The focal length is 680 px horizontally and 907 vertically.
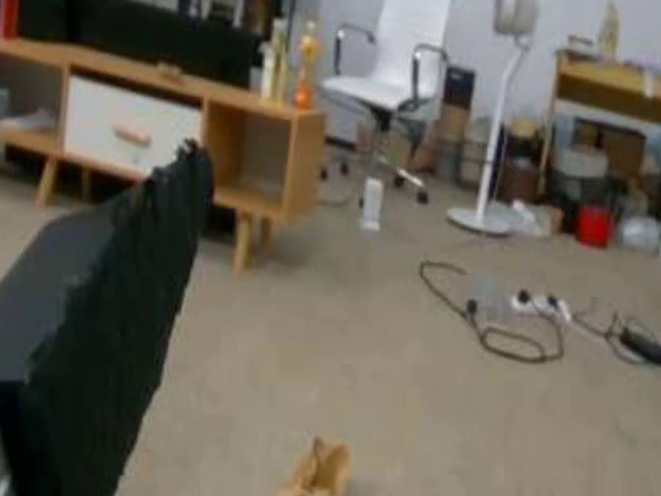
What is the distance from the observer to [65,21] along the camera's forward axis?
2.34 metres

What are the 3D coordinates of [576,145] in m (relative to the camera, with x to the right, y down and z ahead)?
(1.509, -0.469, 3.911)

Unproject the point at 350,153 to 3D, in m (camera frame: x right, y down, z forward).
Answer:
(0.153, -0.466, 4.357)

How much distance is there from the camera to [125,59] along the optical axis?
2308 mm

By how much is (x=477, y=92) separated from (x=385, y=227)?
76.87 inches

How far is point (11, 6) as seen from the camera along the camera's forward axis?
2.26 m

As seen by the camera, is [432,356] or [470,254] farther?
[470,254]

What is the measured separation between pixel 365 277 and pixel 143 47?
0.93 metres

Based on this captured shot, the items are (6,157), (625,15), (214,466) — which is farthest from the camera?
(625,15)

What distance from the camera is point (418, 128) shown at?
13.984 ft

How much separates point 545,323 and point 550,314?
66mm

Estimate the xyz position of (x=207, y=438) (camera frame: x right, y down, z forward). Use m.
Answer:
(-0.209, 0.250, 1.265)

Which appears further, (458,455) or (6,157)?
(6,157)

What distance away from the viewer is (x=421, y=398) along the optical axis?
5.135ft

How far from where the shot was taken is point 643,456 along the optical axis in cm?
149.2

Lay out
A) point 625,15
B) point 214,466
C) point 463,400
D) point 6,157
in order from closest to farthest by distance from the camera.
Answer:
point 214,466
point 463,400
point 6,157
point 625,15

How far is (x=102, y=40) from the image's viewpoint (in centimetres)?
233.2

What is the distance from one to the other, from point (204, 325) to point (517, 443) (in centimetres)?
76.1

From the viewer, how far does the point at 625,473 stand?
141.6 cm

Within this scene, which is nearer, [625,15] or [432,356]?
[432,356]

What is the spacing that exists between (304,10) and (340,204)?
2.05 meters

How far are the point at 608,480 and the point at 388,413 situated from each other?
47.5 cm

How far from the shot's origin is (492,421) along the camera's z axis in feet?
4.97
